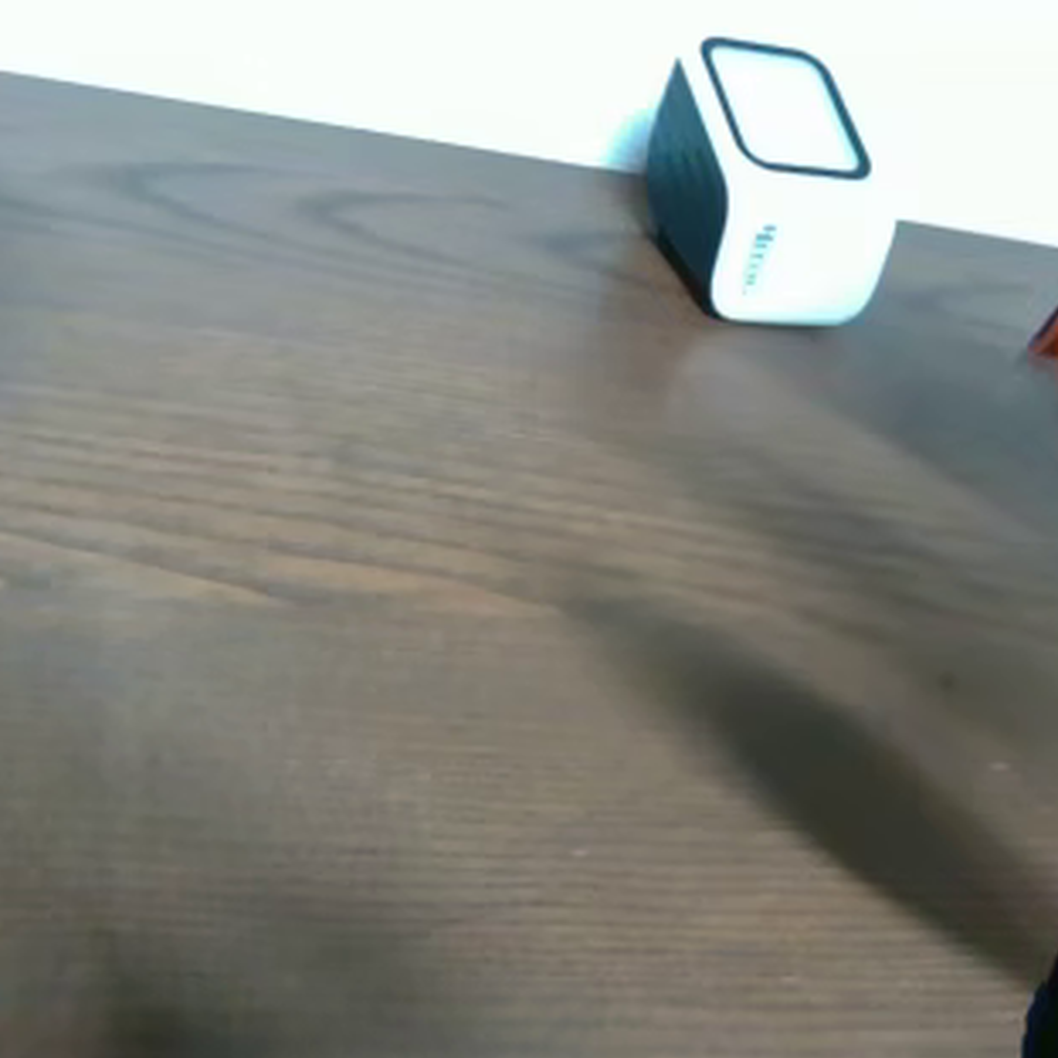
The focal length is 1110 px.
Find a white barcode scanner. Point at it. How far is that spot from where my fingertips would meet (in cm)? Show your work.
Where the fingertips would meet: pixel (482, 1003), depth ~ 9.5 cm
White barcode scanner: pixel (761, 174), depth ~ 46.6 cm
Ahead = object depth - fingertip depth = 46.6 - 9.5 = 37.1 cm
Right of the fingertips ~ 11.5 cm
Down from the fingertips ~ -22.0 cm
Straight-line distance = sqrt(ahead**2 + right**2 + down**2) = sqrt(37.1**2 + 11.5**2 + (-22.0)**2) = 44.6 cm
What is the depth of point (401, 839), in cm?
27.2
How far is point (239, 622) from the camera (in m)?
0.311
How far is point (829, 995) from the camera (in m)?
0.267
